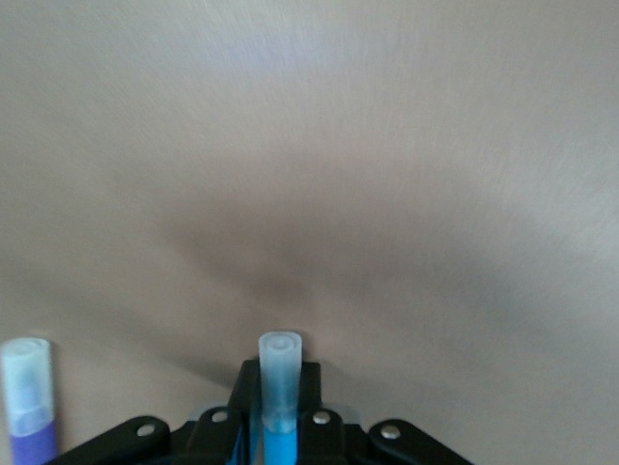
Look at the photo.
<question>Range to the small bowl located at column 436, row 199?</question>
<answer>This image doesn't seem to have a small bowl in it.</answer>
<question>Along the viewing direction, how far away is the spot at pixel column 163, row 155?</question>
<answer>The depth is 0.142 m.</answer>
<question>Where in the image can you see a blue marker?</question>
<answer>column 280, row 408</answer>
